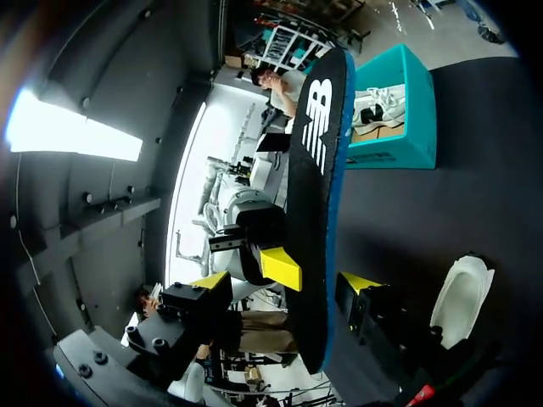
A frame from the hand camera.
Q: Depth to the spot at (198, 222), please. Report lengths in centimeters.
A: about 128.1 centimeters
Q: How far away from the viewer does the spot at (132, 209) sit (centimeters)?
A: about 255.8 centimeters
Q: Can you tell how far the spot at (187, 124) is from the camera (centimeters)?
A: about 374.4 centimeters
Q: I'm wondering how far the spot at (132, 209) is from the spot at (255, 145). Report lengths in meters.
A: about 3.112 meters
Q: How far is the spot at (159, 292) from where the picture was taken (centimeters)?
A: about 357.5 centimeters
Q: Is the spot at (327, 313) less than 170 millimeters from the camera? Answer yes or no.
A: yes
